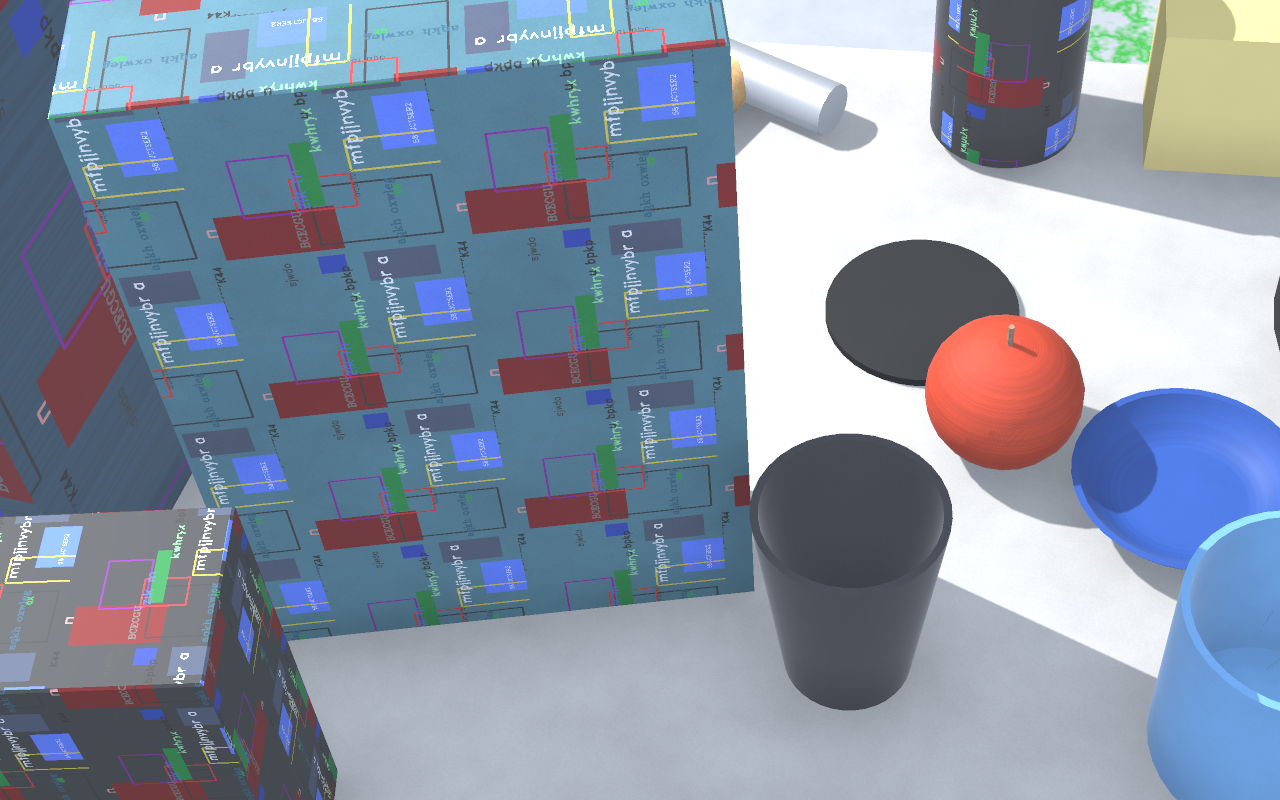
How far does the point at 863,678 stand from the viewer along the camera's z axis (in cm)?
70.1

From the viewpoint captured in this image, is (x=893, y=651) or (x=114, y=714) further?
(x=893, y=651)

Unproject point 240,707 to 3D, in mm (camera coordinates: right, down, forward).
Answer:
(-125, 96, 590)

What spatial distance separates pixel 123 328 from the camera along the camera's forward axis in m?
0.744

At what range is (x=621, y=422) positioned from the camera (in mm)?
675

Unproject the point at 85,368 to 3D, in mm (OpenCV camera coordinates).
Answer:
(-212, -12, 722)

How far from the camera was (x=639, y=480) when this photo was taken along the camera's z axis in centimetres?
70.1

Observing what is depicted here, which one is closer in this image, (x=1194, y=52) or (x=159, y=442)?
(x=159, y=442)

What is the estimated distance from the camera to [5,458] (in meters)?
0.684

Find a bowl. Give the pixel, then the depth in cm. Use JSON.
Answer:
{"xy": [1175, 470], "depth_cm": 78.1}

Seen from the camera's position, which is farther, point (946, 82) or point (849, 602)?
point (946, 82)

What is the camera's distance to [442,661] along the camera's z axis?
75.1 cm

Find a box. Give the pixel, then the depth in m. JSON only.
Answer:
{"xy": [432, 290], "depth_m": 0.616}

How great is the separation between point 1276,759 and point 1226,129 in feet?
1.158

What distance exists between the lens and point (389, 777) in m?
0.719

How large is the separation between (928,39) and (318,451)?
1435mm

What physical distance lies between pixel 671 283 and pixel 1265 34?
1.205 feet

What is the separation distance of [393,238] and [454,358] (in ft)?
0.197

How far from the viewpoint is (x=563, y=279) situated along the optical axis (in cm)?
61.7
